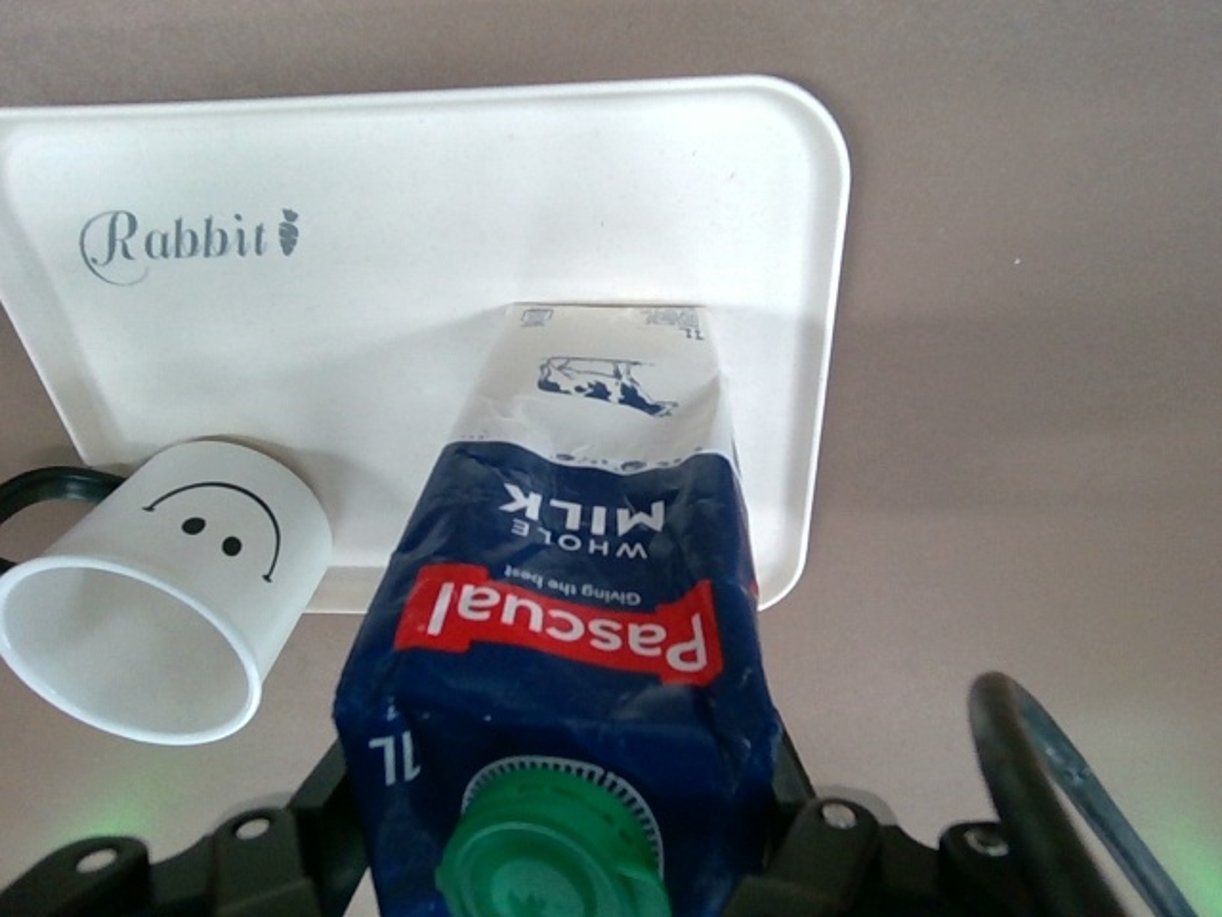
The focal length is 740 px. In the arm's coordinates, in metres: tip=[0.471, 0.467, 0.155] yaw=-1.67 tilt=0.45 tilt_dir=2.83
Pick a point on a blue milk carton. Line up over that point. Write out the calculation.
Blue milk carton: at (562, 631)
Spot straight below the gripper: (621, 403)
Offset right in the image ≈ 0.003 m
Offset up in the image ≈ 0.048 m (as if seen from straight overhead; perspective puts the point's pixel below the landing spot)
Image right, in the arm's axes = (cos(yaw), sin(yaw)) = (cos(-1.67), sin(-1.67)) = (-0.099, -0.995)
Image up, in the arm's axes = (-sin(yaw), cos(yaw)) = (0.995, -0.099)
Move = offset right · image right + offset up · image up = 0.003 · (-0.099, -0.995) + 0.048 · (0.995, -0.099) = (0.047, -0.008) m
New position = tip + move = (0.471, 0.467) + (0.047, -0.008) = (0.518, 0.459) m
Distance to move = √(0.047² + (-0.008)²) = 0.048 m
Lined up before moving (within 0.02 m)? 0.048 ≥ 0.02, so no
